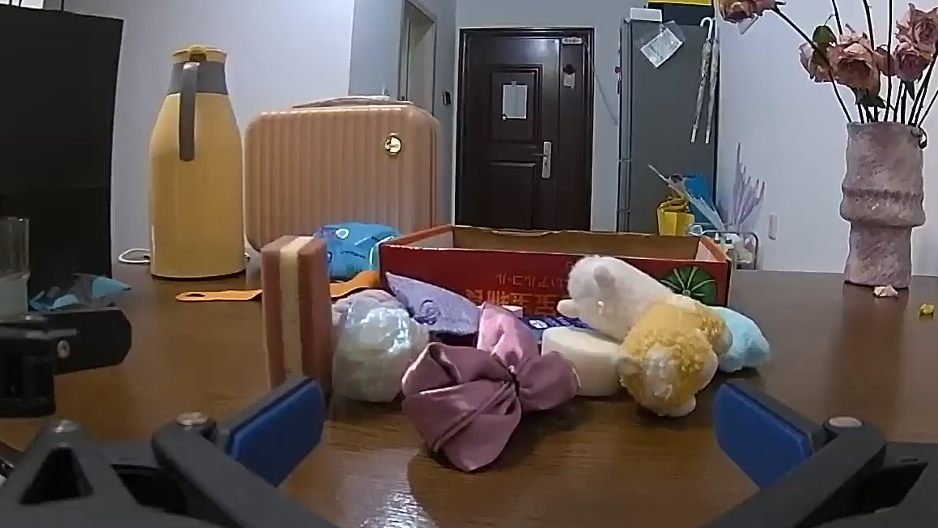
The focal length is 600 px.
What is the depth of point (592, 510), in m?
0.243
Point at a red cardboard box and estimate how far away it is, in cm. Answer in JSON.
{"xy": [494, 266], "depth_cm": 54.2}
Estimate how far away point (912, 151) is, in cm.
72.5
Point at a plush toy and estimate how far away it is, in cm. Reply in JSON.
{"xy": [670, 353], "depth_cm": 33.0}
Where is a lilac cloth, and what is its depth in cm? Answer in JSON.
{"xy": [468, 398], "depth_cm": 28.3}
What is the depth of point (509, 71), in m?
5.069
